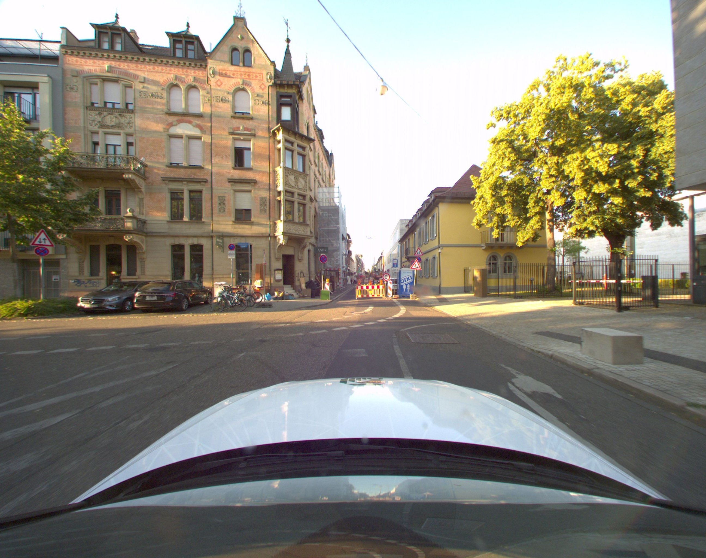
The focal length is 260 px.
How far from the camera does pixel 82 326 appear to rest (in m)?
9.09

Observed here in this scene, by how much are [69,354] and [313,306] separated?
9653 mm

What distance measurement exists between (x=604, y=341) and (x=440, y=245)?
709 inches

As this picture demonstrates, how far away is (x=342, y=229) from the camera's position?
93.8 ft

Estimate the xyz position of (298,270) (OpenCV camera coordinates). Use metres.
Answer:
(-4.56, -0.49, 20.45)

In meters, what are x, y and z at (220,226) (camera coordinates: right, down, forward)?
(-9.60, -3.47, 18.40)

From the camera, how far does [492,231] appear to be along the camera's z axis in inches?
887

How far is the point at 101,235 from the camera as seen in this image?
17.1 metres

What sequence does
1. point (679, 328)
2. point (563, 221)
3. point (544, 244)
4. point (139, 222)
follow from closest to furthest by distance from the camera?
point (679, 328), point (139, 222), point (563, 221), point (544, 244)

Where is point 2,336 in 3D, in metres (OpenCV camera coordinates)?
(-10.33, 1.69, 7.67)

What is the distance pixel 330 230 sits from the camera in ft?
85.5

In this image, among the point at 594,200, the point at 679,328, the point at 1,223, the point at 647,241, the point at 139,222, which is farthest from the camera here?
the point at 647,241

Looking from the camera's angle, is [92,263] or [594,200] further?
[92,263]

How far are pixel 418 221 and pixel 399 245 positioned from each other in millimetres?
21479

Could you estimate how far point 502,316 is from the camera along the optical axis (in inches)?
409

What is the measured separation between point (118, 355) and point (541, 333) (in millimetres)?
10028

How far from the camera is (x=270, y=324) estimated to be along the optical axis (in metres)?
8.68

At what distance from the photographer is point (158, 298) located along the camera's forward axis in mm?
11595

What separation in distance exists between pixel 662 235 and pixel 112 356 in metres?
64.4

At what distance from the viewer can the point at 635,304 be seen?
11613 mm

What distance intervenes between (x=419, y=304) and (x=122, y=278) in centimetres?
1945

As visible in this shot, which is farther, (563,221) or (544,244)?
(544,244)

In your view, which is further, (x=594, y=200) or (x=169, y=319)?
(x=594, y=200)
